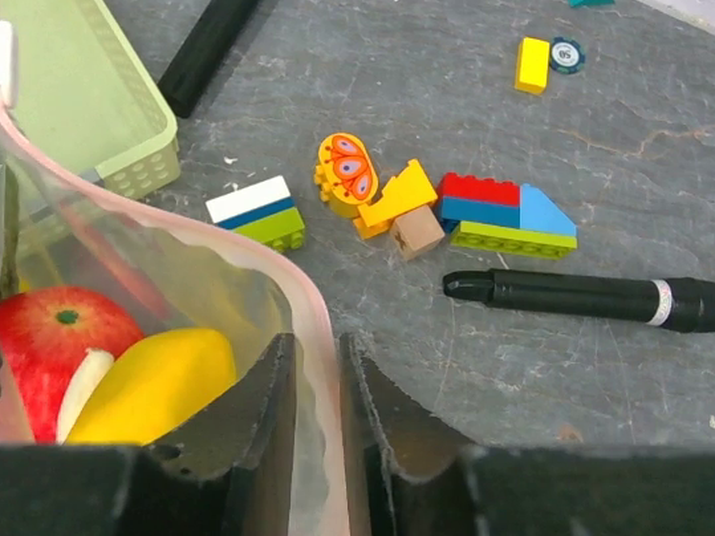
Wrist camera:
- Locate a red tomato with one point.
= column 63, row 329
- Checking: how far is pixel column 97, row 113 from my camera right now (mm)?
= 475
- Estimate the camera's range to pixel column 268, row 82. (Unit: mm)
= 510
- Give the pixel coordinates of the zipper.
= No zipper visible
